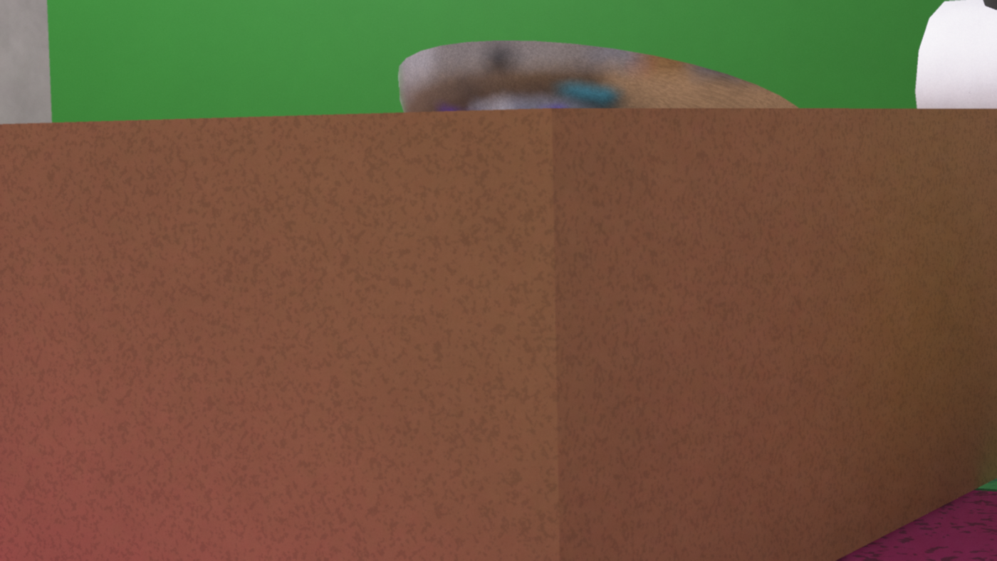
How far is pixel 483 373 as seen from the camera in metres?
0.371

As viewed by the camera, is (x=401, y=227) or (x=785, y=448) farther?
(x=785, y=448)

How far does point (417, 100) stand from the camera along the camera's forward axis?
562 millimetres

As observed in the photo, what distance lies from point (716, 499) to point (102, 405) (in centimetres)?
14.9

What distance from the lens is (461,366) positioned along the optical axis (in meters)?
0.374

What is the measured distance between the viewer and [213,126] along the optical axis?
40.7 cm

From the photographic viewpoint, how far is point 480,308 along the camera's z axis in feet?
1.214

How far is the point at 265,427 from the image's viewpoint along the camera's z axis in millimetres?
405

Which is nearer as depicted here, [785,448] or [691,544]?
[691,544]

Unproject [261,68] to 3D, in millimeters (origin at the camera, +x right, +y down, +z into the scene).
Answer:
(-177, -158, 1343)

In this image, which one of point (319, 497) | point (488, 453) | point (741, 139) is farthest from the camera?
point (741, 139)

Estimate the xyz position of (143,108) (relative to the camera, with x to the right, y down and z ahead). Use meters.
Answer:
(-0.268, -0.130, 1.362)

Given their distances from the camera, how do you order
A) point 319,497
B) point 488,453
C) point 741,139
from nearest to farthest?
point 488,453 → point 319,497 → point 741,139

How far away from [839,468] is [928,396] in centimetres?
6.7

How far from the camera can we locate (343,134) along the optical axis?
0.386 metres

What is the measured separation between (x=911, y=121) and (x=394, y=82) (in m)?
0.840

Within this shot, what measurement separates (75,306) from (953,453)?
0.272 m

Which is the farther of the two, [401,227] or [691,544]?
[691,544]

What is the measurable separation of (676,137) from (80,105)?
1039 millimetres

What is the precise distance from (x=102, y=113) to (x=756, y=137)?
39.64 inches

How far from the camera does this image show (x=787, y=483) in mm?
453

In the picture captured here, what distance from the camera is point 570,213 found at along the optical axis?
1.193ft

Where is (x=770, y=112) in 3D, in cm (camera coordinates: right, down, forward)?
(6.6, -4.1, 43.9)
